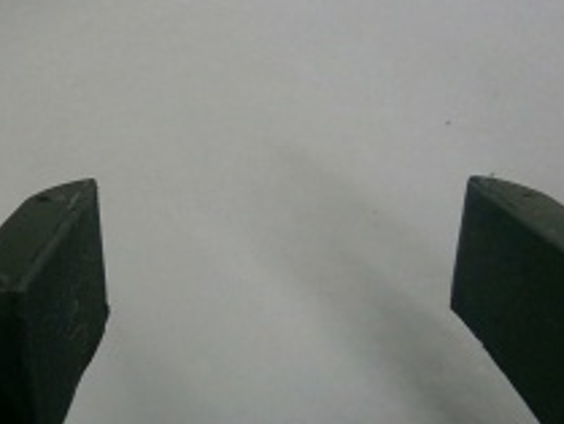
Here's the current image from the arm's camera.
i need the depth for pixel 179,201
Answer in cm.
approx. 17.5 centimeters
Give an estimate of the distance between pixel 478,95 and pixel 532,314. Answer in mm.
approx. 92 millimeters
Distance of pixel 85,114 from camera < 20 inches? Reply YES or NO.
YES
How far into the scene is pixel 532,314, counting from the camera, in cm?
approx. 8.5 centimeters
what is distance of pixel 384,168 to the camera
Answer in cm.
approx. 16.2 centimeters
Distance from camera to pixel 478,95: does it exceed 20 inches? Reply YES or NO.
NO
